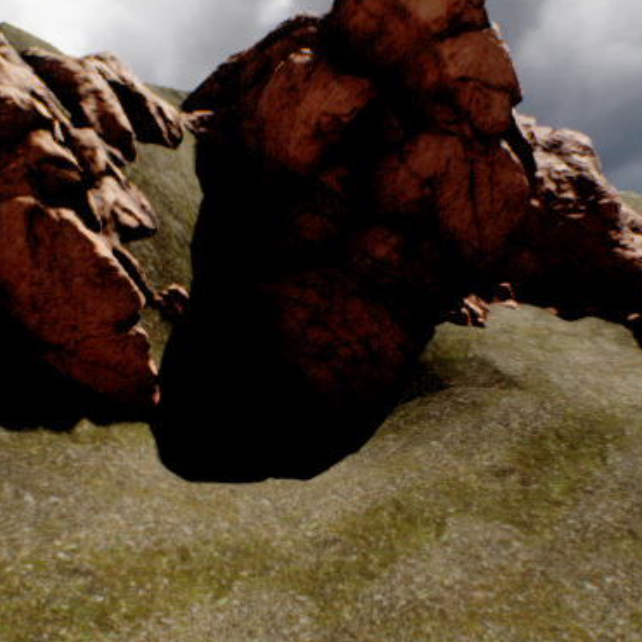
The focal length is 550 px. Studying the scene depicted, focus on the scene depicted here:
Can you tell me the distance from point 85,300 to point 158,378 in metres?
1.65

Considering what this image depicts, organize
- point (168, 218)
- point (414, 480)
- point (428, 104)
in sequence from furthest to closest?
1. point (428, 104)
2. point (168, 218)
3. point (414, 480)

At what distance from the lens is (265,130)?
14717mm

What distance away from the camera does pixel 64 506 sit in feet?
22.0

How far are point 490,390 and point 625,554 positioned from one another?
367 cm

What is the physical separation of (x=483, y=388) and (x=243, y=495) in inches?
190

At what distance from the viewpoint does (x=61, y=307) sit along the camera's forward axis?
8.59 m

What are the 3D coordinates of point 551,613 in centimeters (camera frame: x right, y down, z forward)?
(266, 339, 610)

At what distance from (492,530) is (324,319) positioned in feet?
18.9

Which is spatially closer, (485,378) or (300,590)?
(300,590)

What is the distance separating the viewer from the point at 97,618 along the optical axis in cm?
532

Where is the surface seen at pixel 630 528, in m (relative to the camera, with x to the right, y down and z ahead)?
(4.13, 2.79, 7.24)

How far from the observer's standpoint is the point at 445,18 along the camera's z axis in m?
13.2

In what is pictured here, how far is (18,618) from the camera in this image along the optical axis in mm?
5152

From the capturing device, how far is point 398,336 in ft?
37.9

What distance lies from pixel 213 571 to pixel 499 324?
331 inches

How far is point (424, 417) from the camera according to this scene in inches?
393

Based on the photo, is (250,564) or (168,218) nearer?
(250,564)

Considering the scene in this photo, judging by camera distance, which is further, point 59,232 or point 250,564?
point 59,232

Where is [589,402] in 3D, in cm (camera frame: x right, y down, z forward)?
(455, 143, 949)

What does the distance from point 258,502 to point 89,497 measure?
2.36 m

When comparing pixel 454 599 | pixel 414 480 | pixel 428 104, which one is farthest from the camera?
pixel 428 104

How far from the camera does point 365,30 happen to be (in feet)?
47.8
